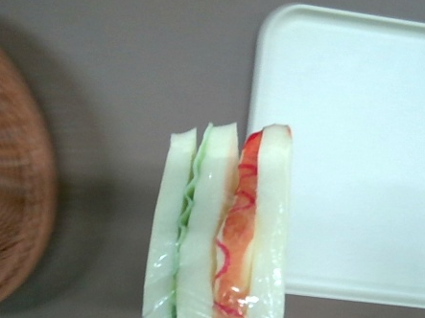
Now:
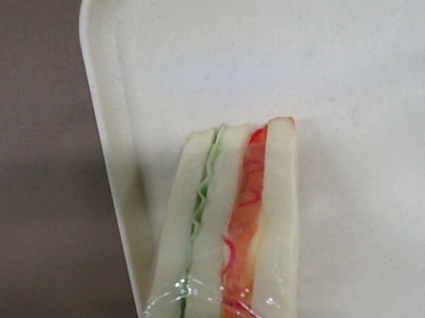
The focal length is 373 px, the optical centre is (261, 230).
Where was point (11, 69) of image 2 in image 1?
[212, 41]
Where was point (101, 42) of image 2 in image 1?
[264, 40]
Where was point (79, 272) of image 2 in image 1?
hidden
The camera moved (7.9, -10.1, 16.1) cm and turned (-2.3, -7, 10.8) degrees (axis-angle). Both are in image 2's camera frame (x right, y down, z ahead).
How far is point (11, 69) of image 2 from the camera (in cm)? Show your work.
Match in image 1: (212, 41)
Lens distortion: small
With the camera's turn undone = (212, 41) rotated by (2.3, 7, -10.8) degrees = (221, 33)
Shift in x = 221 − 11 = 210 px
Pixels from centre = 221 − 261 = -40 px
Depth = (focal length × move right − pixels from centre × move ahead) ÷ shift = (373 × 7.9 − (-40) × 16.1) ÷ 210 = (2946.7 − (-644)) ÷ 210 = 3590.7 ÷ 210 = 17.1 cm
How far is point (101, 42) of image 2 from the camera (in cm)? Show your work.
Match in image 1: (264, 40)
Lens distortion: small
With the camera's turn undone = (264, 40) rotated by (2.3, 7, -10.8) degrees = (272, 19)
Shift in x = 272 − 101 = 171 px
Pixels from centre = 272 − 261 = 11 px
Depth = (focal length × move right − pixels from centre × move ahead) ÷ shift = (373 × 7.9 − 11 × 16.1) ÷ 171 = (2946.7 − 177.1) ÷ 171 = 2769.6 ÷ 171 = 16.2 cm
